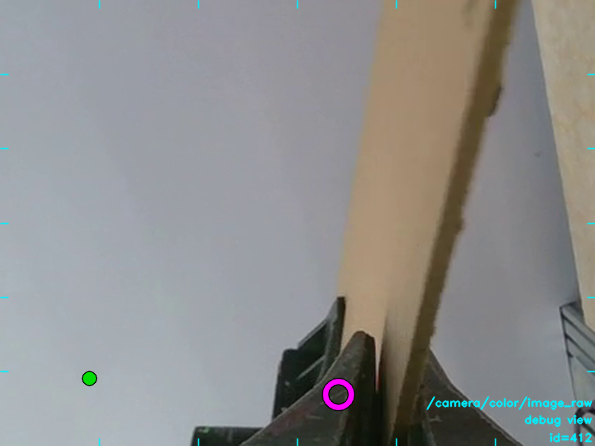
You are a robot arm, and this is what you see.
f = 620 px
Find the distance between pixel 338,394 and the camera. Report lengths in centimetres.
9.8 centimetres

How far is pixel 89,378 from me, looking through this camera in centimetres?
74.6 centimetres

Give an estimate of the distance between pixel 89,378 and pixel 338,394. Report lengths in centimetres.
70.7 centimetres

